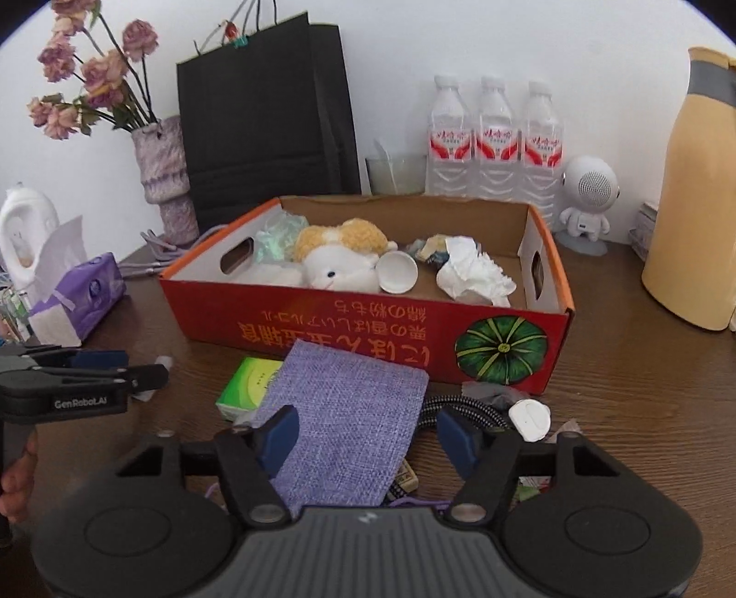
The 3D distance between point (272,356) and the robot-shaped speaker at (589,198) comes to 0.42 m.
Going straight from the green tissue pack at (246,384) to the white plug at (529,419) covers 0.18 m.
Seen from the camera, the green tissue pack at (246,384) lies at a depth of 0.22 m.
Looking through the camera, the purple fabric pouch at (354,423) is about 0.17 m away.
The z-distance from the camera to point (191,205) is 0.52 m.
The distance from the camera to the robot-shaped speaker at (589,198) comes out to 0.35 m.
In the depth comparison of the box at (368,341) and point (295,158), the closer one is the box at (368,341).
Straight-line distance, point (513,303) to the box at (368,341): 0.16 m.
